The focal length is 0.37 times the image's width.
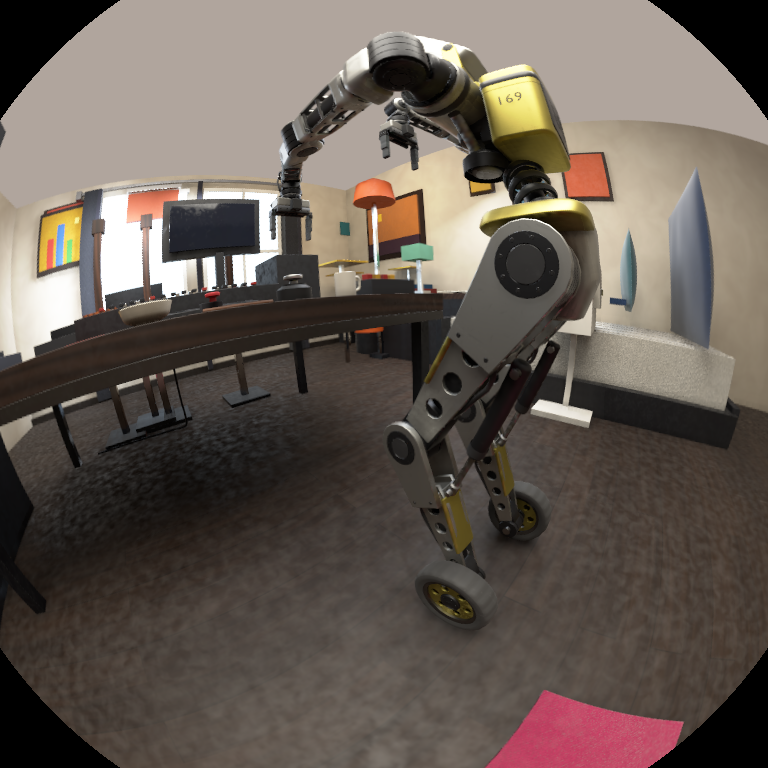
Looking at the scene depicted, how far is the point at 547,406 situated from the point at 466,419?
128.6 centimetres

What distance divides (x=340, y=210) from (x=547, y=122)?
508.4cm

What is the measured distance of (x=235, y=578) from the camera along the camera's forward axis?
0.621 metres

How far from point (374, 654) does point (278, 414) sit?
1.652 metres

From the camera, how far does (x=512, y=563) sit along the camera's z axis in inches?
25.74

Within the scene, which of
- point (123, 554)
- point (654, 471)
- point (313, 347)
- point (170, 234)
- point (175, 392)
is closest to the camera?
point (123, 554)

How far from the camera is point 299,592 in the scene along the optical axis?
607 millimetres

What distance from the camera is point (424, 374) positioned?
1311 millimetres

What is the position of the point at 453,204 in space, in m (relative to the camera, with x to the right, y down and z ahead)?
(0.908, -2.345, 3.076)

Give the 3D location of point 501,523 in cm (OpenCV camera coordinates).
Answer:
(33.5, 39.8, 68.6)

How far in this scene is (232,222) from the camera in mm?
1508

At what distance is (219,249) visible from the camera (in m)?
1.526

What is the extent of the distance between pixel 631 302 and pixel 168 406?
3485 mm

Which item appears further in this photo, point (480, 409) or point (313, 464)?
point (313, 464)

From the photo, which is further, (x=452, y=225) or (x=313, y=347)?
(x=313, y=347)

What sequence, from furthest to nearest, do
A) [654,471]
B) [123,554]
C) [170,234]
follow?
[170,234]
[654,471]
[123,554]

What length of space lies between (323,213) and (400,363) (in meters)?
3.164

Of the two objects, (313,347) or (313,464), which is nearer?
(313,464)

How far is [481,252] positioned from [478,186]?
87.0cm

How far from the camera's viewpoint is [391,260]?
13.389 feet

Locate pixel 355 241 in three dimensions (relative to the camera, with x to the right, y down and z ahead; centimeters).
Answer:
(-50.5, -252.3, 452.3)

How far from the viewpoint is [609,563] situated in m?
0.537

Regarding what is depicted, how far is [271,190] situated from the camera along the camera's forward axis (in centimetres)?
331.9
